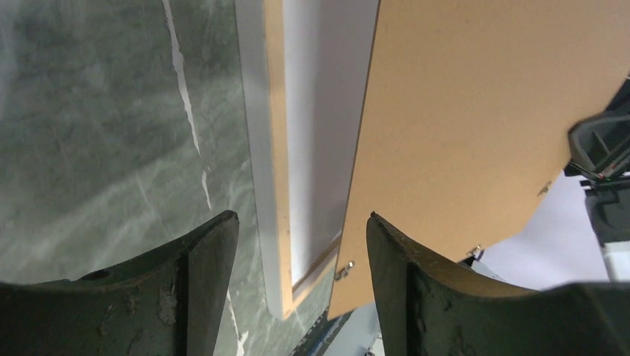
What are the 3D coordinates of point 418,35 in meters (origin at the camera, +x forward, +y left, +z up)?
(0.165, -0.054, 0.075)

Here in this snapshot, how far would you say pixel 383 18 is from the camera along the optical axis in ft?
0.490

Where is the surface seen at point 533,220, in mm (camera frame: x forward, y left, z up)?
(725, -500, -93)

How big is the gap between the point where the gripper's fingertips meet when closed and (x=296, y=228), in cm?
15.8

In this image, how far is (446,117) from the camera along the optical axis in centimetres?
21.6

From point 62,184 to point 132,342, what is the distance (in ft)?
0.320

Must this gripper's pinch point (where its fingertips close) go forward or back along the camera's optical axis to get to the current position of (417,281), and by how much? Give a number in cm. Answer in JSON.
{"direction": "back", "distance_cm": 7.3}

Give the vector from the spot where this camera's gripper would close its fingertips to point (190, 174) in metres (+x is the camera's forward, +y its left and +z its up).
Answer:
(0.032, 0.064, 0.021)

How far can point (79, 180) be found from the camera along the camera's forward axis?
0.439ft

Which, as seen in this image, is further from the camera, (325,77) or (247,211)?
(325,77)

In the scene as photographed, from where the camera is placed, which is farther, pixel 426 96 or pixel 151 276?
pixel 426 96

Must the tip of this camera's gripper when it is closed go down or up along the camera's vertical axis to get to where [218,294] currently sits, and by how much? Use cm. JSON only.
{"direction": "down", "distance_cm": 2.5}

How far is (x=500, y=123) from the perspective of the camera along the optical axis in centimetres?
25.2

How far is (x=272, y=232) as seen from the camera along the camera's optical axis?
248 millimetres

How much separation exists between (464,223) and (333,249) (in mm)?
146

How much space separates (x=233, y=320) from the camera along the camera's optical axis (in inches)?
10.69

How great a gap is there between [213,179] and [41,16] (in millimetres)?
109

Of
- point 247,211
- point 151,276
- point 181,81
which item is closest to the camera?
point 151,276

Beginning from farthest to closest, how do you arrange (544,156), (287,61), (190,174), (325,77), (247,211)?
(544,156) > (325,77) > (247,211) > (287,61) > (190,174)

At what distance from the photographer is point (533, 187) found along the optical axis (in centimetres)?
36.4

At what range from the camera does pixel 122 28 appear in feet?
0.418

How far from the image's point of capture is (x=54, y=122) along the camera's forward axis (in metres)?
0.120

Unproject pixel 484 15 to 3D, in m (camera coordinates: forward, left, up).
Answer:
(0.179, -0.096, 0.093)

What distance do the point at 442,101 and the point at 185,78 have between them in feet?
0.504

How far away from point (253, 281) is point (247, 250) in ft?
0.132

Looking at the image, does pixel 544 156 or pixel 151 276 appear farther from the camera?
pixel 544 156

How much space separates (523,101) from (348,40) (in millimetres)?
148
